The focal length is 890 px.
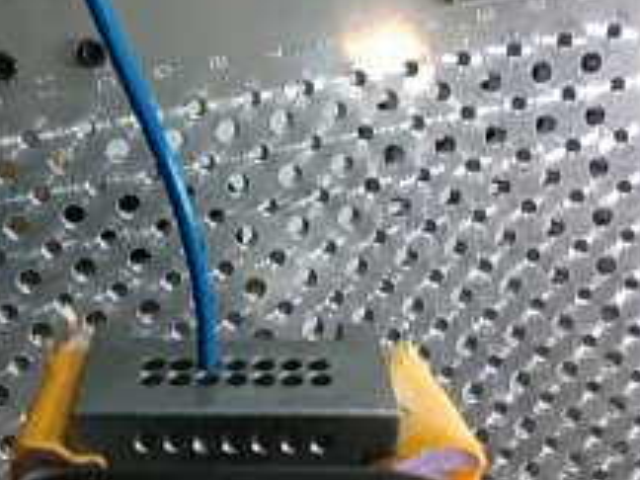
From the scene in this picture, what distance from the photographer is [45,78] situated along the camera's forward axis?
0.978 ft

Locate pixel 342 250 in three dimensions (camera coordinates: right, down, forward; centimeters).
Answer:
(0.8, 0.4, 33.9)

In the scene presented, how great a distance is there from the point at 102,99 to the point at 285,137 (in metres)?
0.067

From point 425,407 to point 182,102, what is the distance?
207 millimetres

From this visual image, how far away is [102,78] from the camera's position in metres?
0.303

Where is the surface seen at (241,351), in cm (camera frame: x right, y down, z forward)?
(-1.2, 1.7, 13.2)

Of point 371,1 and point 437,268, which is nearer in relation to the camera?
point 371,1

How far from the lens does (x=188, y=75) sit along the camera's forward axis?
311 millimetres

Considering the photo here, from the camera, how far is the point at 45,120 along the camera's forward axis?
0.987 ft

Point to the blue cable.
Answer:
(140, 102)

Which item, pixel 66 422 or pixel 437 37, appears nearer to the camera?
pixel 66 422

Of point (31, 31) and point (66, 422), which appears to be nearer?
point (66, 422)

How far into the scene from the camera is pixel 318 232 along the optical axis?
33.5 centimetres

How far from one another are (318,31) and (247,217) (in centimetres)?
7.1

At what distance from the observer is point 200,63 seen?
0.311 metres

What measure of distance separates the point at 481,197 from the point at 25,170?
0.559ft

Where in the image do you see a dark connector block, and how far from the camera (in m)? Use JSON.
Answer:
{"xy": [235, 404], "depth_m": 0.119}

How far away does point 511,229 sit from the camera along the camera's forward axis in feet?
1.170

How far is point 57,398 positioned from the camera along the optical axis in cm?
12.4
